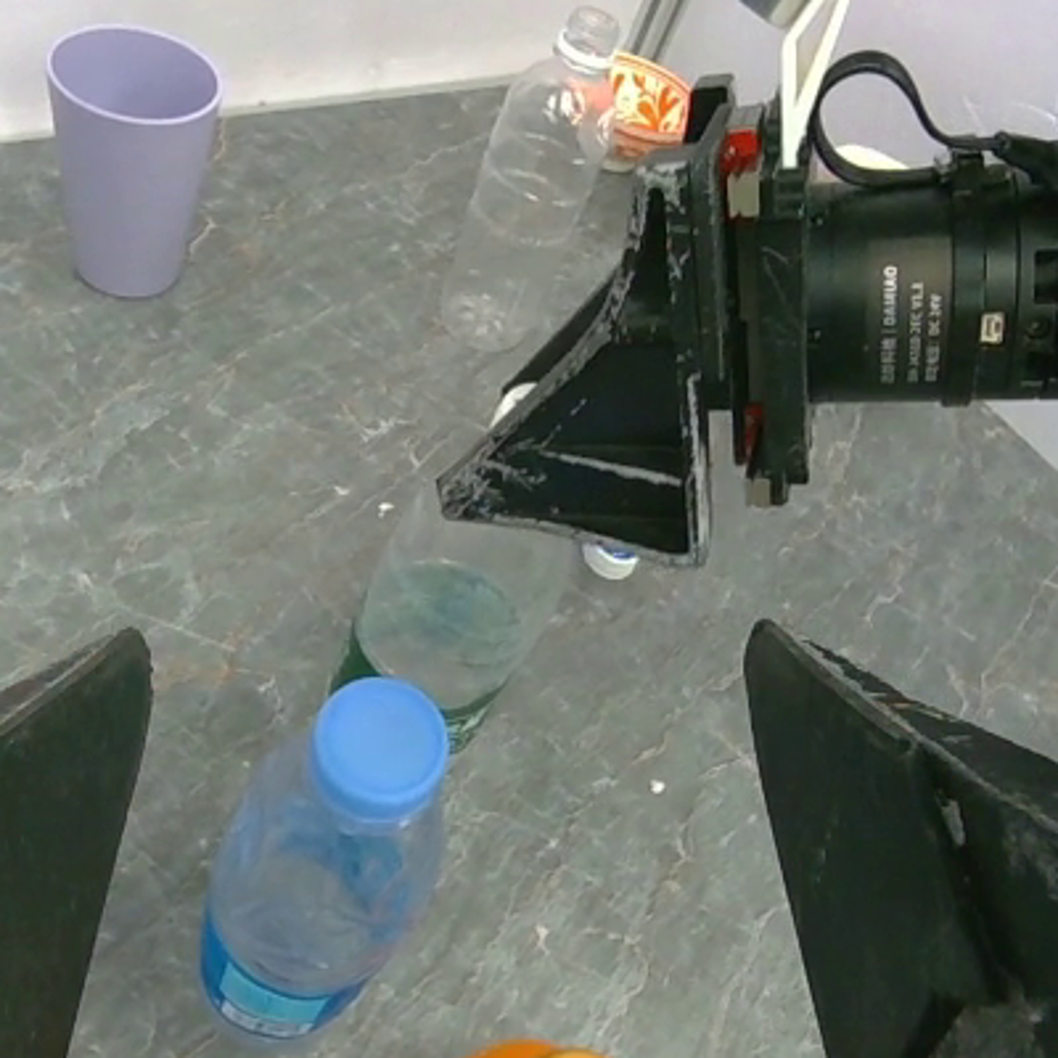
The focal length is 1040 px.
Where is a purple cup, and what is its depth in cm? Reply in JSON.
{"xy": [136, 228], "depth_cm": 56.4}
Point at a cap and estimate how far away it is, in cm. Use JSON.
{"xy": [382, 739], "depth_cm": 23.8}
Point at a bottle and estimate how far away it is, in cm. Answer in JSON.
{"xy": [329, 858], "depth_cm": 25.1}
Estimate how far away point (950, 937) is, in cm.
9.0
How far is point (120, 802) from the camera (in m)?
0.136
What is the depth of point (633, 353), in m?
0.254
